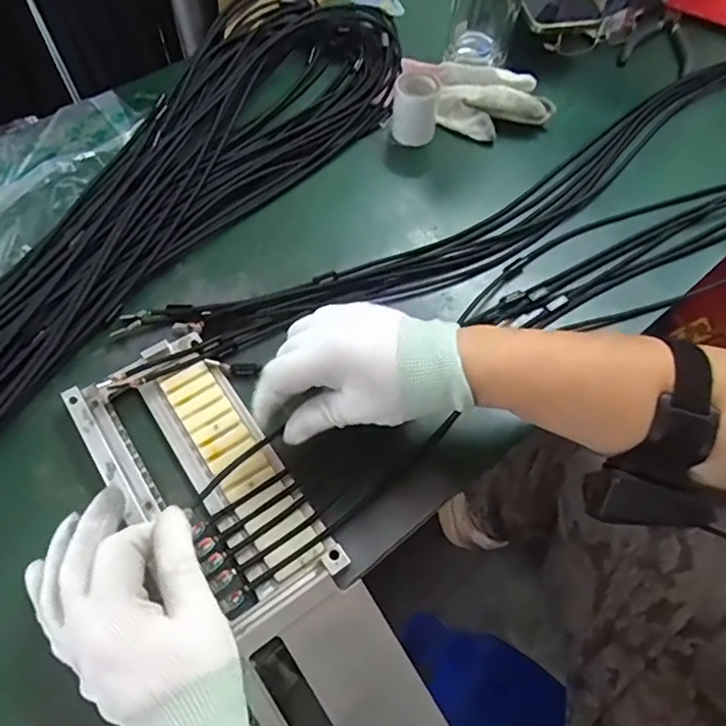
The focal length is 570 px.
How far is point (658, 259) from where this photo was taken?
0.48 meters

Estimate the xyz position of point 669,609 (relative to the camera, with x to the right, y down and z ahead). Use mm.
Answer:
(204, 164, 381)

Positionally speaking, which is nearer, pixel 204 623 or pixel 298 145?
pixel 204 623

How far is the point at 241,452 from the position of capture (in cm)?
38.1

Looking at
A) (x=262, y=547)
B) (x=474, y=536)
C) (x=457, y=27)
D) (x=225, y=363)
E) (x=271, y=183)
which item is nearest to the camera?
(x=262, y=547)

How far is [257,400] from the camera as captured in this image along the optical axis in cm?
35.0

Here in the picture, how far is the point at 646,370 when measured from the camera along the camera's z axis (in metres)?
0.33

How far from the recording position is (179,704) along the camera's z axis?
0.27 meters

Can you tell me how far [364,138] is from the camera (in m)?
0.52

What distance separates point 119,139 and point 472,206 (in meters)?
0.33

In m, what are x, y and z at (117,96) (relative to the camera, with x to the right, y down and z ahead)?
(-0.240, -0.261, 0.558)

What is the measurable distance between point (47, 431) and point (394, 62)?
0.47 m

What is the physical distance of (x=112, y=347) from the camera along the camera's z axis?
42.7 centimetres

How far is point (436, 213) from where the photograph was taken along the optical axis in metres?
0.51

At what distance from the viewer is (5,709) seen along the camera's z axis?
0.32m

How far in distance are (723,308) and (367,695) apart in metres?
0.61

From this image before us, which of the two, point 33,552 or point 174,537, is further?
point 33,552

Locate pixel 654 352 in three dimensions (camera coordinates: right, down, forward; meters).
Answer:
(0.173, -0.006, 0.339)

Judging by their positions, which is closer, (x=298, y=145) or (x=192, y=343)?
(x=192, y=343)

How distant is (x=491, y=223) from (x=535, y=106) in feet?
0.42

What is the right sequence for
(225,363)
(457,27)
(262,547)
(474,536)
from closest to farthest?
(262,547) < (225,363) < (457,27) < (474,536)

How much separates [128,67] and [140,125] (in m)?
0.16

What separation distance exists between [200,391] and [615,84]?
51.6 centimetres
